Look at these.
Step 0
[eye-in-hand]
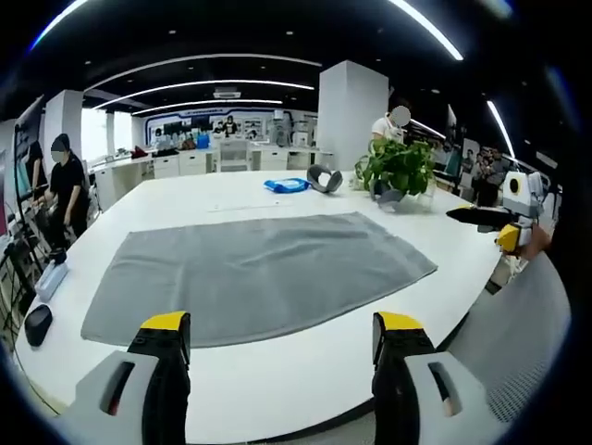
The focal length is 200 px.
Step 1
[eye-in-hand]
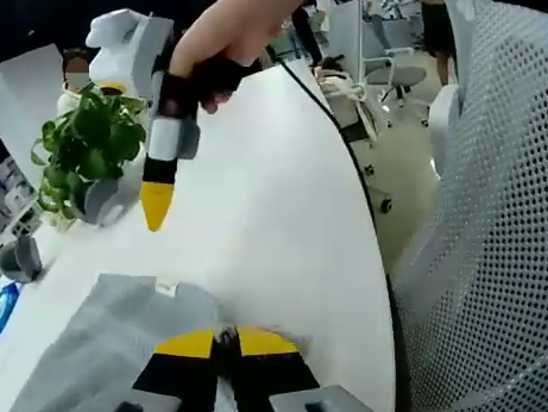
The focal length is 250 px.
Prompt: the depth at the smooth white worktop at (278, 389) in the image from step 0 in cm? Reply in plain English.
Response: The depth at the smooth white worktop at (278, 389) in the image from step 0 is 15.4 centimetres.

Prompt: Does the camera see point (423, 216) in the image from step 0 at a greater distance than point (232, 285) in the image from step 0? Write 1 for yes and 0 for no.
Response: 1

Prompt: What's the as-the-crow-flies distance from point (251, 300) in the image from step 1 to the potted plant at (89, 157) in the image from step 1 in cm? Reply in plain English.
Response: Measured in 3D, the distance from point (251, 300) in the image from step 1 to the potted plant at (89, 157) in the image from step 1 is 47.5 centimetres.

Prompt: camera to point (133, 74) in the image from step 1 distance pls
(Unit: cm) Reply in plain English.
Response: The distance from the camera to point (133, 74) in the image from step 1 comes out to 14.9 centimetres.

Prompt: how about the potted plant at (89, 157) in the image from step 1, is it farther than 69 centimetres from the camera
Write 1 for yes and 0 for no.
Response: 0

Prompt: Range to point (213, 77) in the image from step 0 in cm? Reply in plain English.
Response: Point (213, 77) in the image from step 0 is at a depth of 381.1 centimetres.

